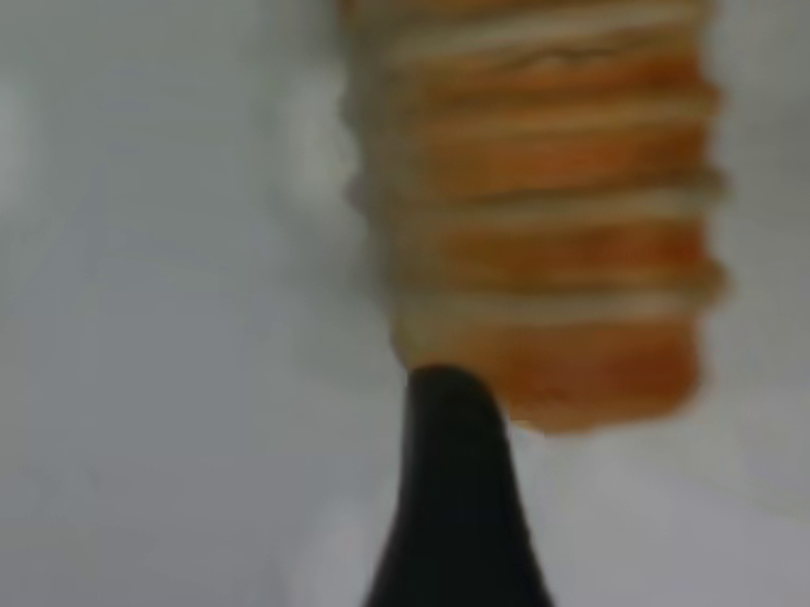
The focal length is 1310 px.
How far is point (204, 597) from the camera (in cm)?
25.4
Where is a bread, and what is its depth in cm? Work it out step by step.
Pixel: (523, 18)
Edges: (345, 45), (708, 9)
Size in the image = √((708 − 345)² + (45 − 9)²) = 365 px
Real size ≈ 6.4 cm
Distance from the camera = focal length × real size ÷ size in the image = 1310 × 6.4 ÷ 365 = 23.0 cm
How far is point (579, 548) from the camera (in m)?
0.264
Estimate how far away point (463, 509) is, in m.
0.100
